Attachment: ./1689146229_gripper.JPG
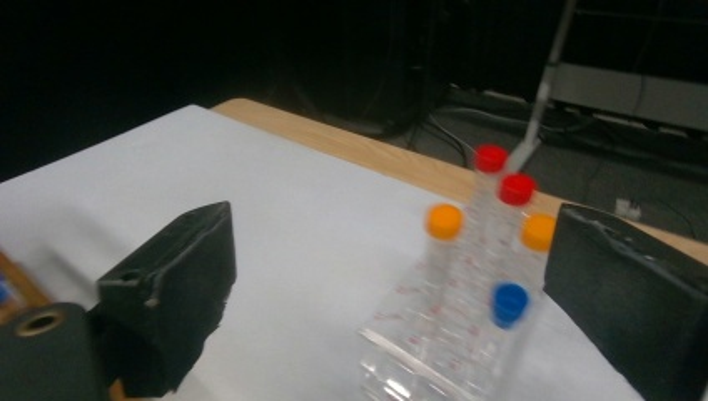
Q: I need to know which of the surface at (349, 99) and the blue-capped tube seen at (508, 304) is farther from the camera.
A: the surface at (349, 99)
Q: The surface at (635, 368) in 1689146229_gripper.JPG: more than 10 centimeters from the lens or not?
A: no
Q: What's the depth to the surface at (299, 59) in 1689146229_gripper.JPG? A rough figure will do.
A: 164 centimeters
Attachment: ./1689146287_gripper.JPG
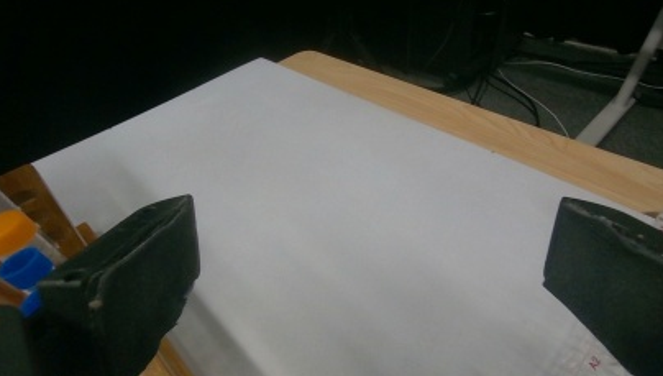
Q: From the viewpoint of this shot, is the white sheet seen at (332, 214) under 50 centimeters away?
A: yes
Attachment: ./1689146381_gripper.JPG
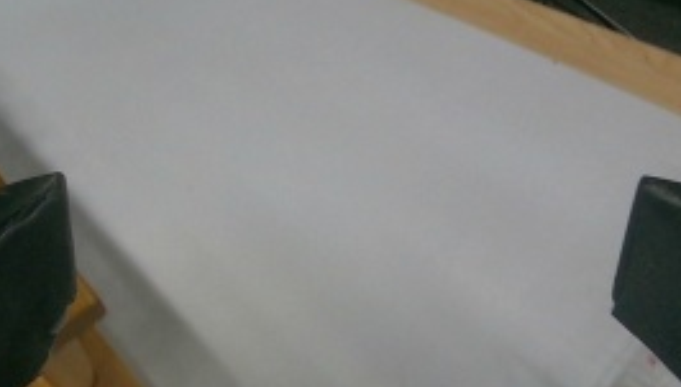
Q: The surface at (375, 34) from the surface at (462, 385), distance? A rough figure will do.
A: 26 centimeters
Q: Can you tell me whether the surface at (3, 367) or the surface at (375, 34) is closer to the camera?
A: the surface at (3, 367)
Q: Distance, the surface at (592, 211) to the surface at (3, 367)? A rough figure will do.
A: 28 centimeters
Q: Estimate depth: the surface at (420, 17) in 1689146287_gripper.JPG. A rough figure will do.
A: 141 centimeters
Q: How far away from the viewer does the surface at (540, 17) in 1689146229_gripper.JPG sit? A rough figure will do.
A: 180 centimeters
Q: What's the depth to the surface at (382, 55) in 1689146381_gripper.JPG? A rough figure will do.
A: 39 centimeters
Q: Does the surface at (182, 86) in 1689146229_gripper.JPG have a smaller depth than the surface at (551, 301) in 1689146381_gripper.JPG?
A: no
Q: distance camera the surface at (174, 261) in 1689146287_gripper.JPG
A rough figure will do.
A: 7 centimeters
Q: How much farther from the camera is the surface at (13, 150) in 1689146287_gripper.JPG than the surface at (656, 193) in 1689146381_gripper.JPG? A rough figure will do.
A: 62 centimeters
